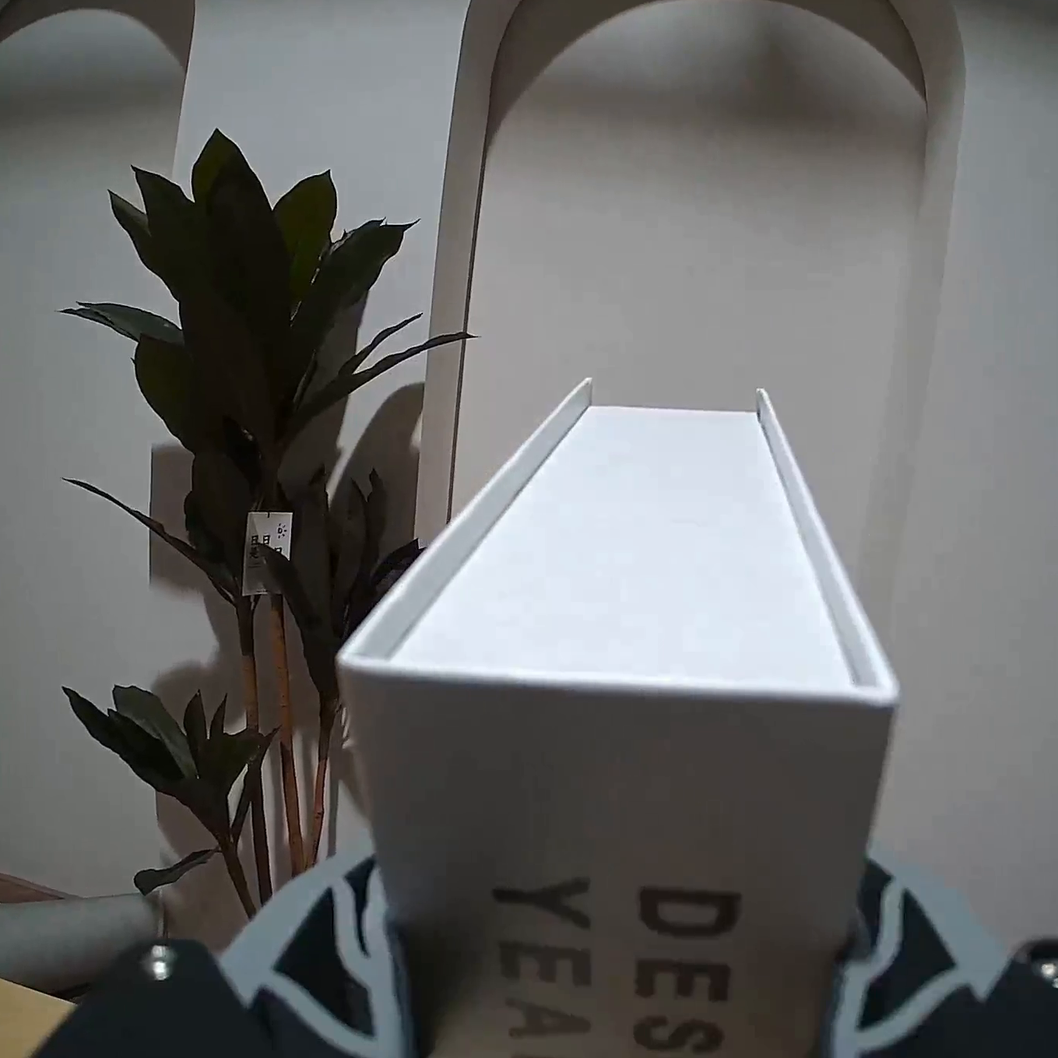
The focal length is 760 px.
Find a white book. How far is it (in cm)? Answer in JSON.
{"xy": [618, 705], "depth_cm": 7.4}
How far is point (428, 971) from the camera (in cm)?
9.0
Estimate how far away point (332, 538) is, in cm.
121.0
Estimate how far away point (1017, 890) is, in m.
1.312
